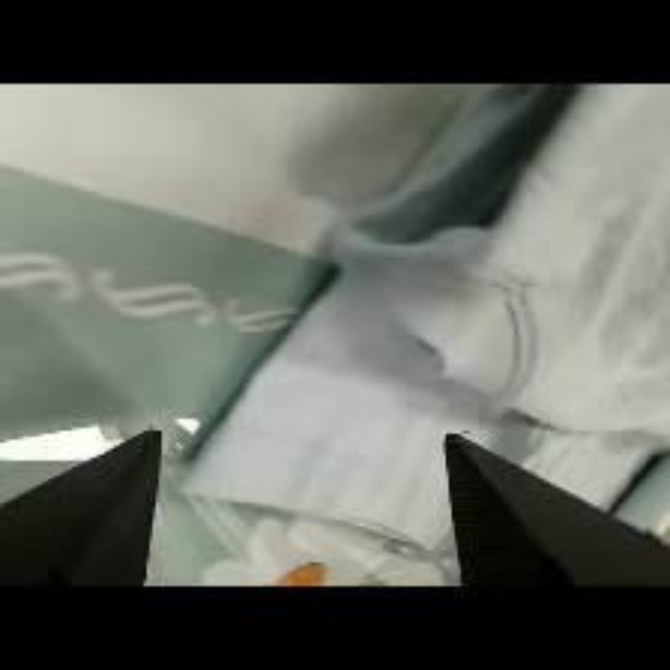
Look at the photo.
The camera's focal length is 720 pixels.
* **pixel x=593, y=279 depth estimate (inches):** 12
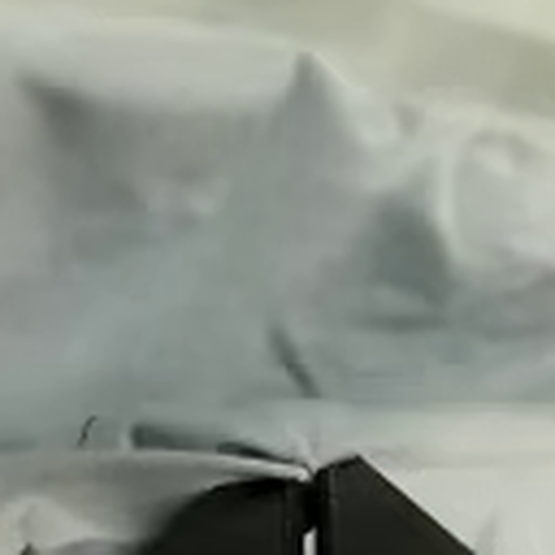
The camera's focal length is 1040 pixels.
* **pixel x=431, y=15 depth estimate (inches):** 8
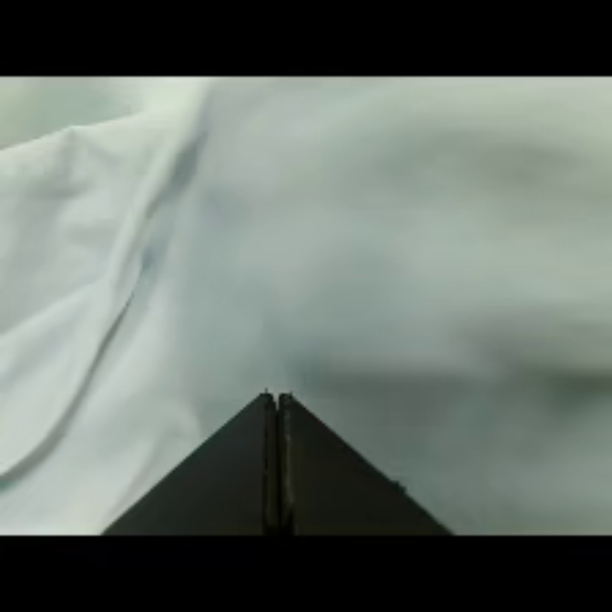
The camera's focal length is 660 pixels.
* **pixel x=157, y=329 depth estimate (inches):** 10
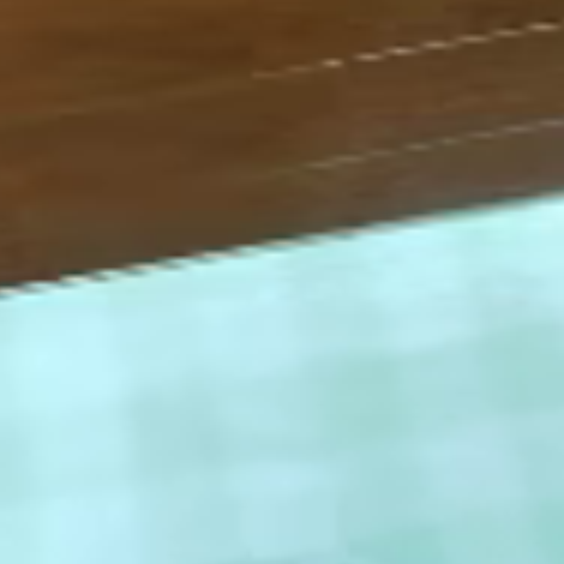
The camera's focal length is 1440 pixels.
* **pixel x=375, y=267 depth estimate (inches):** 24
